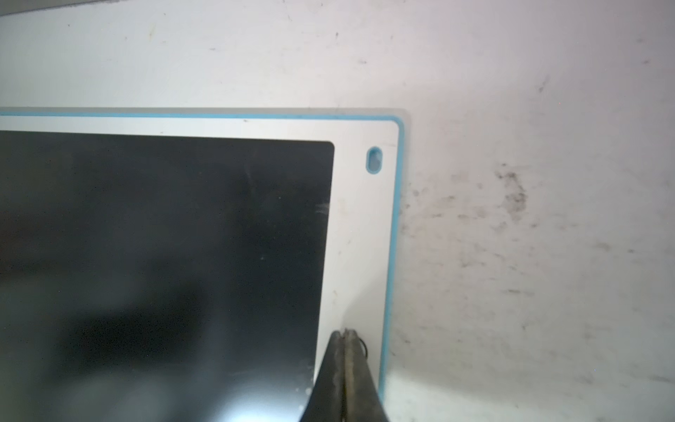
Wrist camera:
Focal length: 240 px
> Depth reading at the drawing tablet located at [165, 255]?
Approximately 117 millimetres.
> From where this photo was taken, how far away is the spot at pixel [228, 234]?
Approximately 111 millimetres.
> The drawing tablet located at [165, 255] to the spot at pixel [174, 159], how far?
Approximately 45 millimetres.
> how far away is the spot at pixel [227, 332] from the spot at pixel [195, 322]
Approximately 18 millimetres.
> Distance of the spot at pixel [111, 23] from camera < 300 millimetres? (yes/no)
Yes.
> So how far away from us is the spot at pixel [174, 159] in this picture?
Approximately 119 millimetres.
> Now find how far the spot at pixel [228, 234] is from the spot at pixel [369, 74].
Approximately 94 millimetres.
